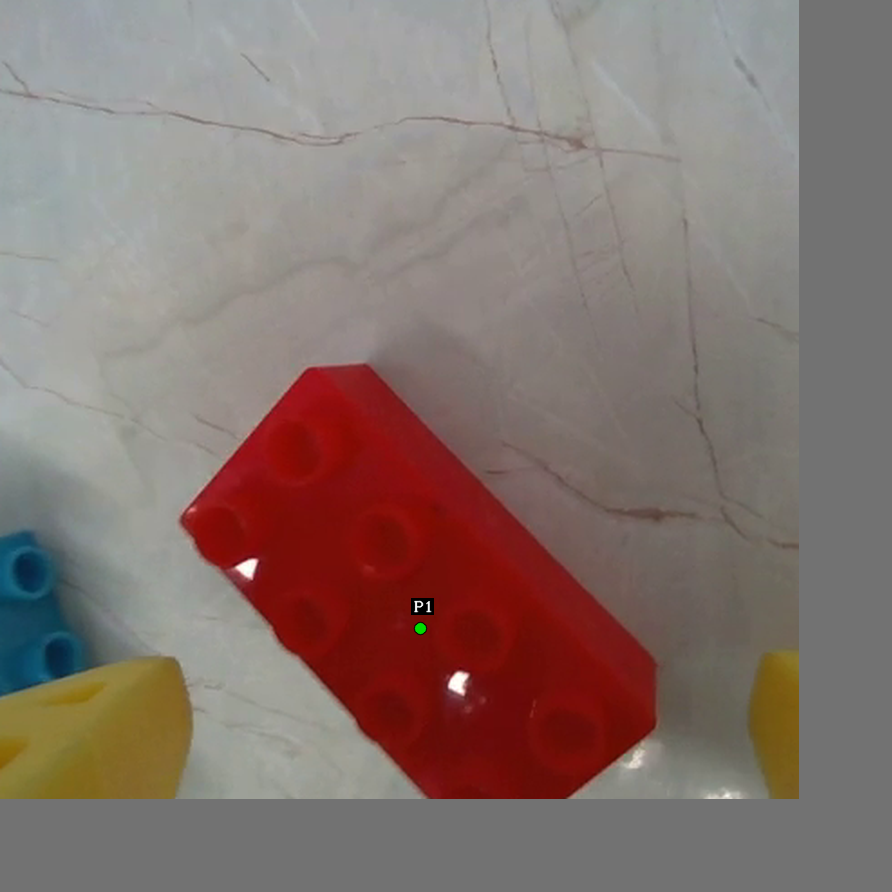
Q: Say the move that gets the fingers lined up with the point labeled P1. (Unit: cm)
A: Left 0.6 cm, then up 1.0 cm.
